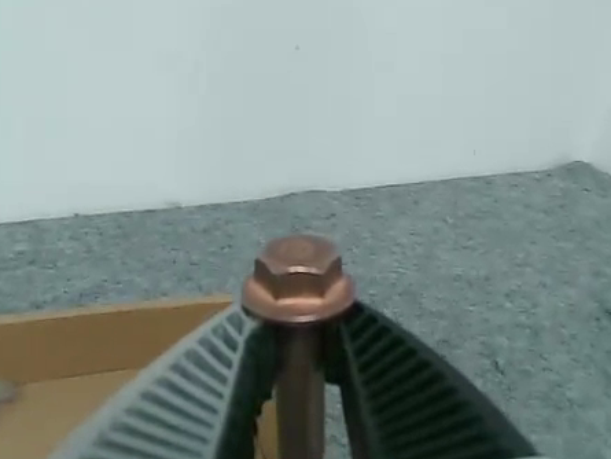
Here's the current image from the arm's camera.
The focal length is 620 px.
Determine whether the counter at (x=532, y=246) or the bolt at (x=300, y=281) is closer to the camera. The bolt.
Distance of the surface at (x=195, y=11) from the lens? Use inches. About 16.4 inches from the camera.
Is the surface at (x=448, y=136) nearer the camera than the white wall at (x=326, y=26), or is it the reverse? The white wall at (x=326, y=26).
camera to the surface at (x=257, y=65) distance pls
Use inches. It's about 17.8 inches away.
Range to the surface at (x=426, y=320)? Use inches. Estimated at 14.8 inches.
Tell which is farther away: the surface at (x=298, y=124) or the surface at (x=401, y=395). The surface at (x=298, y=124) is further.
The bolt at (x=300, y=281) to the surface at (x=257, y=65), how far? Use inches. Somewhere around 14.3 inches.
